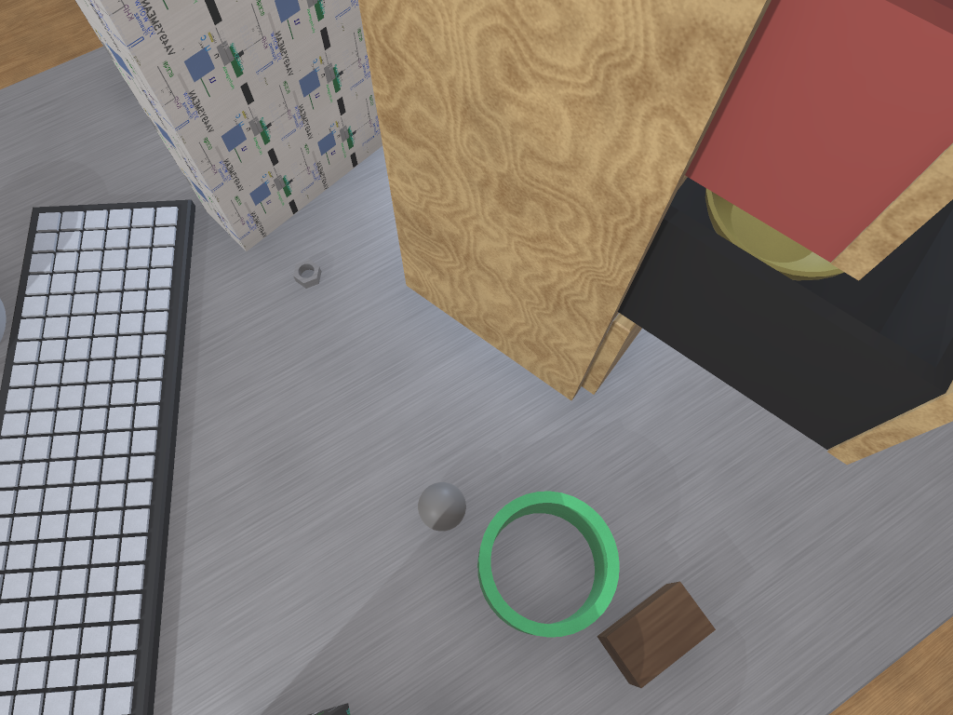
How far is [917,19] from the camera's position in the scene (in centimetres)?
18.8

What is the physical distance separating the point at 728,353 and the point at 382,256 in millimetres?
312

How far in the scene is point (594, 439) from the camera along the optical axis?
21.12 inches

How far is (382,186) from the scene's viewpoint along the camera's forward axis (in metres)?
0.613

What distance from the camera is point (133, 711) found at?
45.3cm

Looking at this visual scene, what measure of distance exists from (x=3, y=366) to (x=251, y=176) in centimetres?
24.7

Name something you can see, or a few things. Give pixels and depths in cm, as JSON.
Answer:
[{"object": "ball", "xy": [442, 506], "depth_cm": 48.3}]

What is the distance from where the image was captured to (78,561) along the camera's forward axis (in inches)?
19.00

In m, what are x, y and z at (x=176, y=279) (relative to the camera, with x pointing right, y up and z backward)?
(-0.239, 0.062, -0.562)

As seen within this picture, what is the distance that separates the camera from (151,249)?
22.50 inches

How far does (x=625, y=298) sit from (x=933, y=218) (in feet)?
0.696

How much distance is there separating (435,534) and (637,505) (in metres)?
0.150

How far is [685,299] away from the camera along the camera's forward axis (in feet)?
1.186

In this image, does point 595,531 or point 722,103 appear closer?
point 722,103

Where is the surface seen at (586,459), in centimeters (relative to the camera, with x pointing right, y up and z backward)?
(8.3, -7.7, -53.1)

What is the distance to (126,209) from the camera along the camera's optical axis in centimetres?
58.1

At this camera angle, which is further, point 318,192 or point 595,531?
point 318,192

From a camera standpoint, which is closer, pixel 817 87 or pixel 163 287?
pixel 817 87
